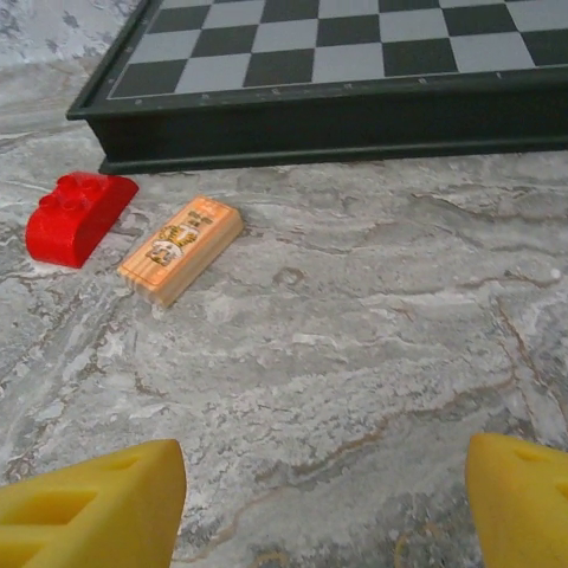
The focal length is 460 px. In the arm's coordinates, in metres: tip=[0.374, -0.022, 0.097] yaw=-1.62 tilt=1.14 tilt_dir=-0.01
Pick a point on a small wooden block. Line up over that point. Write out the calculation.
Small wooden block: pixel (195, 236)
Where the gripper would land: (348, 542)
Offset right in the picture ≈ -0.067 m
Offset up in the picture ≈ 0.134 m
Picture right, in the arm's axes = (cos(yaw), sin(yaw)) = (cos(-1.62), sin(-1.62)) = (-0.049, -0.999)
Picture up, in the arm's axes = (-sin(yaw), cos(yaw)) = (0.999, -0.049)
Move = offset right * picture right + offset up * picture up = -0.067 * (-0.049, -0.999) + 0.134 * (0.999, -0.049) = (0.137, 0.060) m
Goal = tip + move = (0.374, -0.022) + (0.137, 0.060) = (0.511, 0.038) m
Length of the move = sqrt(0.137^2 + 0.060^2) = 0.150 m
Already lined up (within 0.02 m)? 0.150 >= 0.02, so no
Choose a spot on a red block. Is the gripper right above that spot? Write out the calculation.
Red block: pixel (72, 219)
Where the gripper would land: (348, 542)
Offset right in the picture ≈ -0.133 m
Offset up in the picture ≈ 0.149 m
Picture right, in the arm's axes = (cos(yaw), sin(yaw)) = (cos(-1.62), sin(-1.62)) = (-0.049, -0.999)
Picture up, in the arm's axes = (-sin(yaw), cos(yaw)) = (0.999, -0.049)
Move = offset right * picture right + offset up * picture up = -0.133 * (-0.049, -0.999) + 0.149 * (0.999, -0.049) = (0.155, 0.126) m
Goal = tip + move = (0.374, -0.022) + (0.155, 0.126) = (0.529, 0.104) m
Length of the move = sqrt(0.155^2 + 0.126^2) = 0.200 m
Lined up (within 0.02 m)? 0.200 >= 0.02, so no
